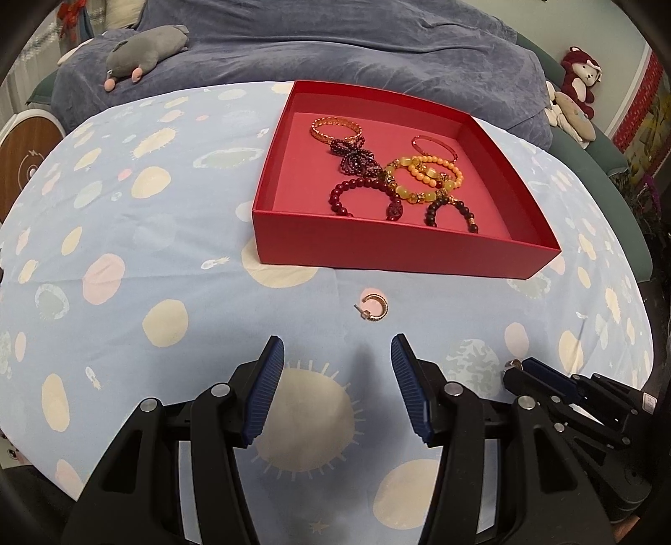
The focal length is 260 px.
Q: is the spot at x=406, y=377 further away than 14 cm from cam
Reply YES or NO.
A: NO
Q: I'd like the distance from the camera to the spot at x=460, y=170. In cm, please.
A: The camera is 26.8 cm from the spot at x=460, y=170.
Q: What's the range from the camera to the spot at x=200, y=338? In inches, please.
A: 5.4 in from the camera.
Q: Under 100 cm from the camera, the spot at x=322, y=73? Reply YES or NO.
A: YES
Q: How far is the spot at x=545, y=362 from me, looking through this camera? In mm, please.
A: Depth: 158 mm.
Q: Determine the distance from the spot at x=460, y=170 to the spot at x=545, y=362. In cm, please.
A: Estimated: 23.1 cm.
